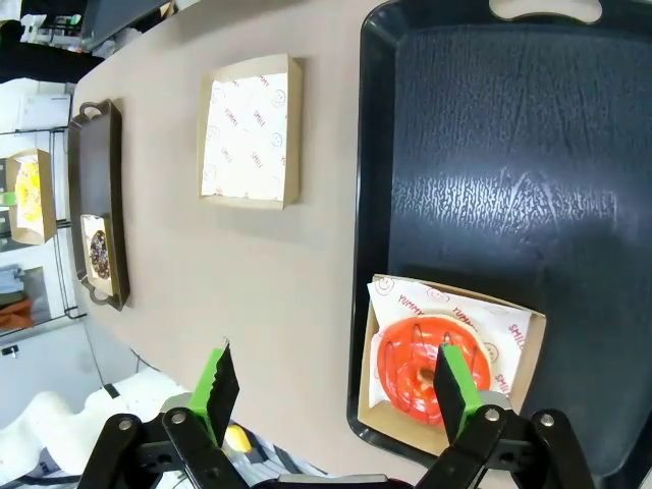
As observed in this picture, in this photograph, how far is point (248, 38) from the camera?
1.147 ft

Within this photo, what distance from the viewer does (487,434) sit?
81 mm

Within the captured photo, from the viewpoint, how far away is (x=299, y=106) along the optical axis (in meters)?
0.324

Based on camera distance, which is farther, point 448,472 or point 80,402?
point 80,402

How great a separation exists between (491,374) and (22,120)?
4.101 meters

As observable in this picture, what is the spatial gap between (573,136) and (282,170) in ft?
0.827

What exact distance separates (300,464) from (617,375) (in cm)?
60.5

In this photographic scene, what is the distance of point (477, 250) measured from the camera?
0.258m

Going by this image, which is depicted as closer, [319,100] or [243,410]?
[319,100]

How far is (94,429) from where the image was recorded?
25.07 inches

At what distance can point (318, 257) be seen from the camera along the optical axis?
0.348 meters

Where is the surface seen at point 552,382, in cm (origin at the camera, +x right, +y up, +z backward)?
(17.1, -10.0, -23.8)

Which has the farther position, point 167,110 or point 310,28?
point 167,110

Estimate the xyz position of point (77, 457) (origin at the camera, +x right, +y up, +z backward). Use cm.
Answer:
(-53.9, -43.7, -56.8)

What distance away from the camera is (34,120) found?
8.631 feet

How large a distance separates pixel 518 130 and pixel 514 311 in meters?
0.124

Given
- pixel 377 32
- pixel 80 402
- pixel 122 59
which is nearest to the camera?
pixel 377 32

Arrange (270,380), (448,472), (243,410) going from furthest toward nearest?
(243,410)
(270,380)
(448,472)

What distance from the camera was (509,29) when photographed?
212mm

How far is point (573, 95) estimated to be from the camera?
198mm

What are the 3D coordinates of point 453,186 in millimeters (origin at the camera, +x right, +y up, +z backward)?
(91, 49, -261)

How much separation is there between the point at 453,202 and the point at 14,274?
3970mm

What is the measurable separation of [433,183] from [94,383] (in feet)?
15.150
